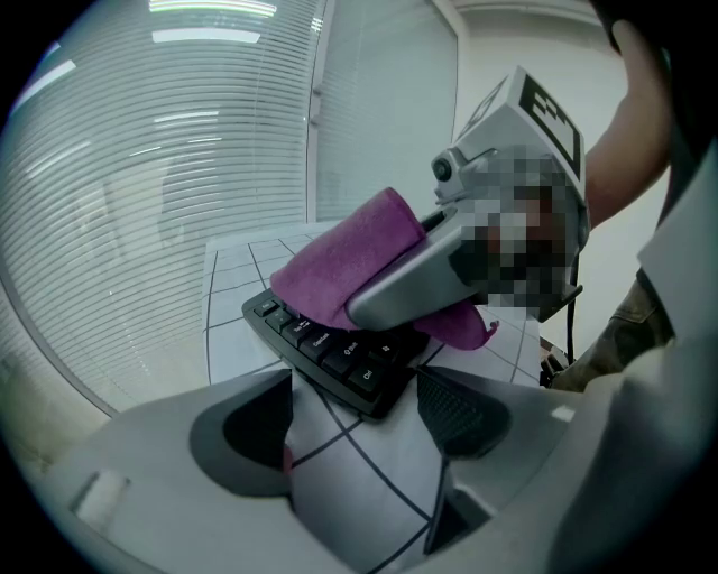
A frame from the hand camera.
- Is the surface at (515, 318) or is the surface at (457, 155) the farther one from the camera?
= surface at (515, 318)
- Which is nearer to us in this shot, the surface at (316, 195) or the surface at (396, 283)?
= surface at (396, 283)
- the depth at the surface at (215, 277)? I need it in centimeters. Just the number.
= 20.7
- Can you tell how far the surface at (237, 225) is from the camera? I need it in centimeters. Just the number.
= 40.6
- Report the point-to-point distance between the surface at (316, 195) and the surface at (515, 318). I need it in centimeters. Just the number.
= 62.2
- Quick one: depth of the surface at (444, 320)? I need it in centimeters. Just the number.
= 11.6
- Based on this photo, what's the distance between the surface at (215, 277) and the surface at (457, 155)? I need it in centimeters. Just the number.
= 32.1
